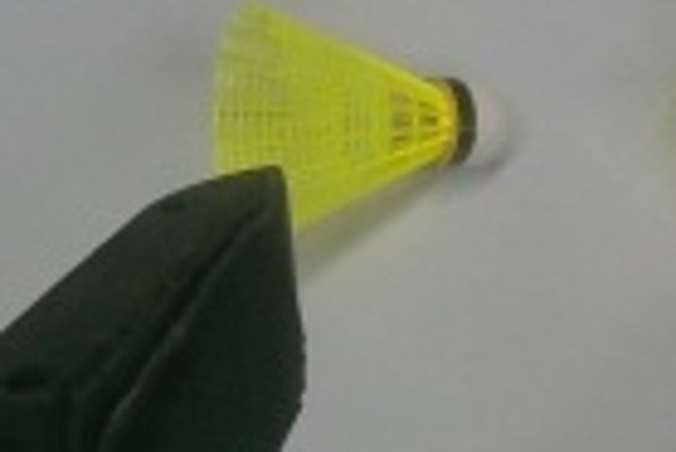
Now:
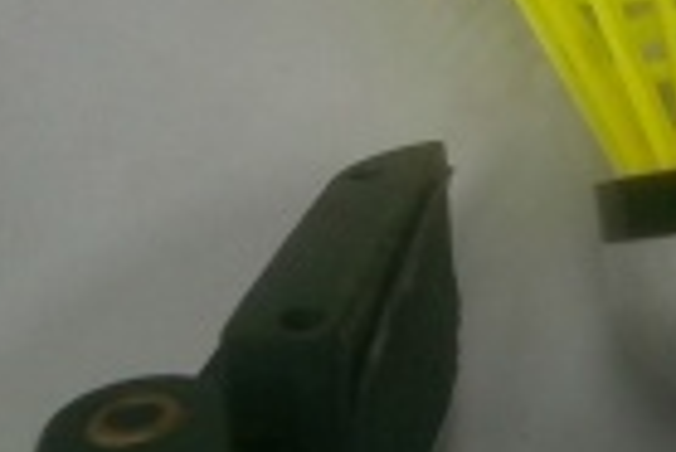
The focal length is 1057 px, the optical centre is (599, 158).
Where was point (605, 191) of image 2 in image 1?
out of view
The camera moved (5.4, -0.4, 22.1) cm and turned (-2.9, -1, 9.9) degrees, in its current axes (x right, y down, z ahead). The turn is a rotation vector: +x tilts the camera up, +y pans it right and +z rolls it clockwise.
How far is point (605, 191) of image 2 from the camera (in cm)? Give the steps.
Match in image 1: out of view, so can't triangulate
Depth ≈ 10.0 cm
